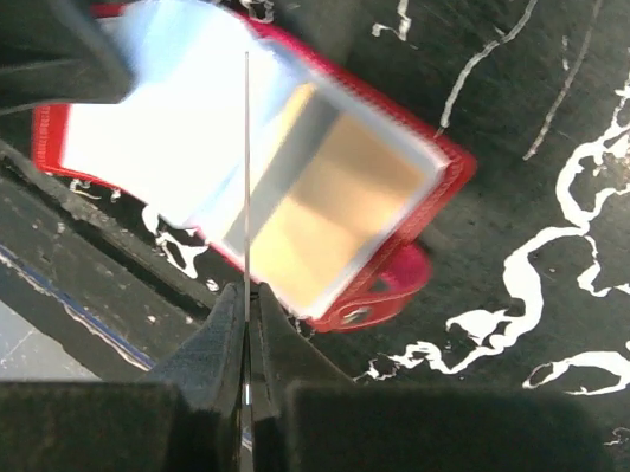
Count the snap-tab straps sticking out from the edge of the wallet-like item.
One

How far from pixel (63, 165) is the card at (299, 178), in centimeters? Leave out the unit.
11

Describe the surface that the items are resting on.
They are on a dark, black surface with white marble-like veins.

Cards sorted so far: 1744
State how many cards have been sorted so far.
So far, 1744 cards have been sorted.

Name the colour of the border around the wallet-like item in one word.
Red

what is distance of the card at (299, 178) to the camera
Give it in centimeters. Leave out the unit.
20

